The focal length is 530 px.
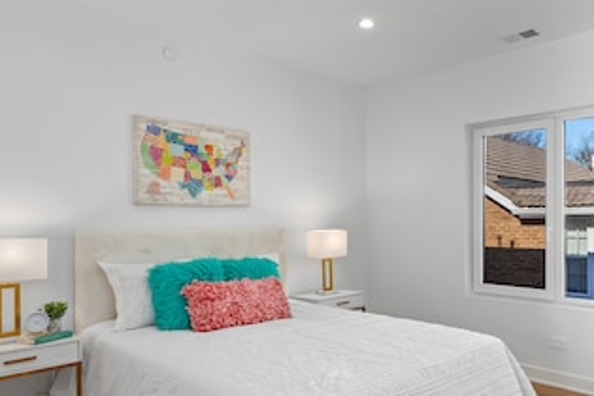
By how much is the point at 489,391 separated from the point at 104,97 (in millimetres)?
2899

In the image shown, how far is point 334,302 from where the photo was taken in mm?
4310

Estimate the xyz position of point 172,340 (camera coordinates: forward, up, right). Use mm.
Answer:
(2950, -769, -650)

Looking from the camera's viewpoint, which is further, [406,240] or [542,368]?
[406,240]

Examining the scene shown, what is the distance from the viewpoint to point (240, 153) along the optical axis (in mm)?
4215

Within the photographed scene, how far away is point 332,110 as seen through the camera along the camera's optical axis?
488 centimetres

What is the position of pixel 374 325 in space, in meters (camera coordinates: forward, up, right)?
(3.13, -0.76, 0.47)

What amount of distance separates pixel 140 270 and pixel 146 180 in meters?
0.65

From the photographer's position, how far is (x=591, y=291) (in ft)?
11.9

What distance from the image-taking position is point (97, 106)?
3.58 meters

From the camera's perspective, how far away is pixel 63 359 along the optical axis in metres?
3.00

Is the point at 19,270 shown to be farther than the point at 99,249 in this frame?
No

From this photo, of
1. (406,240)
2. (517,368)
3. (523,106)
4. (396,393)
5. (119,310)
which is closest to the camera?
(396,393)

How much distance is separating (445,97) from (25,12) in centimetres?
303

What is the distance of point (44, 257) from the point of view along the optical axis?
301 centimetres

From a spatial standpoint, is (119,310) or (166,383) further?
(119,310)

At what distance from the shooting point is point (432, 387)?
7.36 ft

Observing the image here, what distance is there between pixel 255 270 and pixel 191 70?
151 cm

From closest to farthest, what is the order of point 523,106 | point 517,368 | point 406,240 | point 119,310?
1. point 517,368
2. point 119,310
3. point 523,106
4. point 406,240

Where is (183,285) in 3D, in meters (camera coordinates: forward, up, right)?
(3.34, -0.54, -0.67)

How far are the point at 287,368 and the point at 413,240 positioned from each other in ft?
8.46

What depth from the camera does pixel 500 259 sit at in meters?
4.20

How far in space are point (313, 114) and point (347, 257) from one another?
1.35 metres
